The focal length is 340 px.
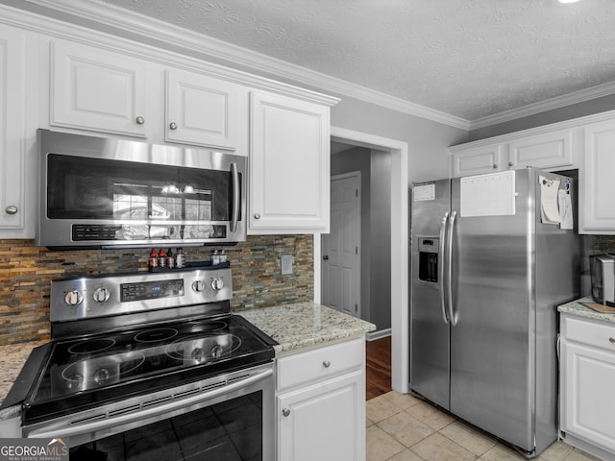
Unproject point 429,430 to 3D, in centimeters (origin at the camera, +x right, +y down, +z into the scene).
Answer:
(84, 138, 237)

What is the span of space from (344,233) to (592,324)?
2.86 meters

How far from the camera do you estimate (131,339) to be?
149 cm

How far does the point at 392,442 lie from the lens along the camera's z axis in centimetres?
225

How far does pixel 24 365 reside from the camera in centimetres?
123

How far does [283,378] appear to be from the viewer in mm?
1465

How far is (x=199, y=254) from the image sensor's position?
1.86 m

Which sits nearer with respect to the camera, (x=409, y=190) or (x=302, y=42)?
(x=302, y=42)

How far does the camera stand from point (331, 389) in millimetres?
1609

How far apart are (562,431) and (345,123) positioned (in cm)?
255

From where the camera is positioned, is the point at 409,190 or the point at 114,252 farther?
the point at 409,190

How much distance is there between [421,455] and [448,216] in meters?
1.55

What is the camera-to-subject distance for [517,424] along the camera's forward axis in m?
2.12

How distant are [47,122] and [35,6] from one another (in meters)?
0.76

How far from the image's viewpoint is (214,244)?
1.67 metres

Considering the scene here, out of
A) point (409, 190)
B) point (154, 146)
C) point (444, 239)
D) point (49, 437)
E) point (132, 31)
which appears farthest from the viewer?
point (409, 190)

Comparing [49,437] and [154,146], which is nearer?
[49,437]

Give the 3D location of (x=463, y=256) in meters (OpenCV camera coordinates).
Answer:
(1.07, 0.18, 2.35)

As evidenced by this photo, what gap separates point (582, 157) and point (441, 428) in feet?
6.90

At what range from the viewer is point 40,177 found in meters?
1.23

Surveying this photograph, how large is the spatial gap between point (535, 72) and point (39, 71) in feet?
9.12

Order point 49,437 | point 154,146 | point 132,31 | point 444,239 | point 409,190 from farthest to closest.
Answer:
point 409,190 > point 444,239 > point 132,31 > point 154,146 > point 49,437

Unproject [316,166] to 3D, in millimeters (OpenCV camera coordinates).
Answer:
(50, -351, 1884)
